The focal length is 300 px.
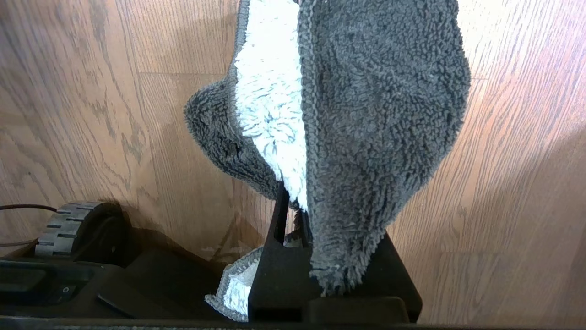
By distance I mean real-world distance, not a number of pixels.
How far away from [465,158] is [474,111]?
7.7 cm

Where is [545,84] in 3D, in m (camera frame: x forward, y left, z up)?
(0.434, -0.373, 0.123)

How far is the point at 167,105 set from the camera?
0.442 metres

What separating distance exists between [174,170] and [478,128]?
48.9 cm

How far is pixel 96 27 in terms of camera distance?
39.9 cm

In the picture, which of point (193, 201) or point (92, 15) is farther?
point (193, 201)

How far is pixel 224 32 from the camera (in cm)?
40.1

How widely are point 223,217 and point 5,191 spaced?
37.6 centimetres

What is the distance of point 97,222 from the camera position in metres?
0.450

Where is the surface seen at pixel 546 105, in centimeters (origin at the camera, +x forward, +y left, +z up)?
(44.8, -38.5, 9.5)

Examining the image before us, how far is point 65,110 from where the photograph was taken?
446 mm

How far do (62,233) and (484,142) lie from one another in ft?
2.098

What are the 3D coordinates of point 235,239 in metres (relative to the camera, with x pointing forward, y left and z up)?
(0.534, 0.109, -0.133)

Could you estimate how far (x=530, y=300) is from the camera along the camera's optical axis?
627 mm

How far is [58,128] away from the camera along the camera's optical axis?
0.458 metres

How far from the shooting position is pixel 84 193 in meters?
0.505

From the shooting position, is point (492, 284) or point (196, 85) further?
point (492, 284)

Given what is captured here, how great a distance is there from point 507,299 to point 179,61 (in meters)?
0.780

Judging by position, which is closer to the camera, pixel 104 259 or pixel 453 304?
pixel 104 259

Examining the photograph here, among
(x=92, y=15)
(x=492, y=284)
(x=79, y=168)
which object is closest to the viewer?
(x=92, y=15)

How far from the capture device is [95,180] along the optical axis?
1.625ft

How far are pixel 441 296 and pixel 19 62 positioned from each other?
2.743ft

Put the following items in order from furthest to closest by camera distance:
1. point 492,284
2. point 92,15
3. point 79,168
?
point 492,284, point 79,168, point 92,15
